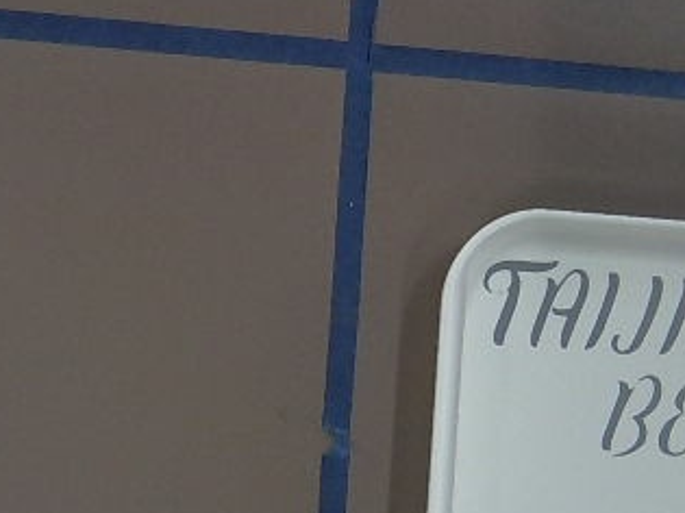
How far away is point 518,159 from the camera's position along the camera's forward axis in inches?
14.53

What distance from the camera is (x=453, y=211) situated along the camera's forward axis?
364 millimetres

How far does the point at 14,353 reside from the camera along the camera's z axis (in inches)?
13.32

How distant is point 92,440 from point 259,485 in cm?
6.0

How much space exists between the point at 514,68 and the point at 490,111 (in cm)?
1.8

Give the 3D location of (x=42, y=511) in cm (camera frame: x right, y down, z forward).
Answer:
(-10.3, 8.7, 33.7)

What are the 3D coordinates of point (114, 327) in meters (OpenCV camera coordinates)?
(-0.079, 0.024, 0.344)

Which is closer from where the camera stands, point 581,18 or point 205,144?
point 205,144

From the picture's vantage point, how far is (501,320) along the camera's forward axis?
363 millimetres

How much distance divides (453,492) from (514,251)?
8.9 centimetres

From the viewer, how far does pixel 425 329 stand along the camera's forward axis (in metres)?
0.36

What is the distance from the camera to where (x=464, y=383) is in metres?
0.36

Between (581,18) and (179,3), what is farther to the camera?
(581,18)

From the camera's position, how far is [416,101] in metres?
0.36

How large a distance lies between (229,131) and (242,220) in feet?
0.10

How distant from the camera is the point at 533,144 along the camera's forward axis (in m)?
0.37

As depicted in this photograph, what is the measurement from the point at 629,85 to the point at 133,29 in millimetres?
178

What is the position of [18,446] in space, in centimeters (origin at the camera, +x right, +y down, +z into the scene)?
(-11.1, 6.5, 33.7)

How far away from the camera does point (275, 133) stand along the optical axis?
35.6 cm

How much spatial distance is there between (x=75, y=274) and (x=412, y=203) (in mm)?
120
